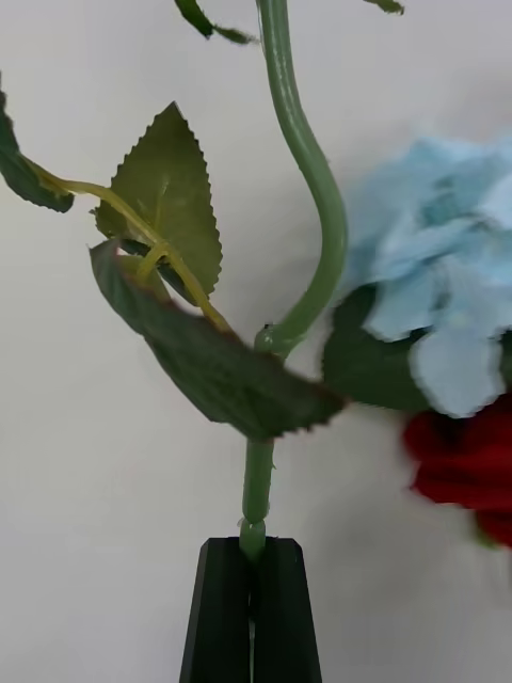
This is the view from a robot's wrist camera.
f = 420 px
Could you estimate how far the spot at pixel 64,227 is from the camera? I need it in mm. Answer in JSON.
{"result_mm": 211}

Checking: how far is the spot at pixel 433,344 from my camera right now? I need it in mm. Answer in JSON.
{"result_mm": 170}

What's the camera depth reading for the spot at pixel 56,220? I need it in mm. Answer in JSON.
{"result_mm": 211}

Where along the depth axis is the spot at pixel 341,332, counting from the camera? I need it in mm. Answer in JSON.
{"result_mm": 203}

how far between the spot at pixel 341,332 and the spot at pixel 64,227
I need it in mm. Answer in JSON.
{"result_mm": 149}

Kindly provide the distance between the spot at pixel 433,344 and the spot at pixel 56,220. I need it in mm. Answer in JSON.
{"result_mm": 189}

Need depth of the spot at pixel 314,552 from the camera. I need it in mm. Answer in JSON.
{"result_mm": 219}

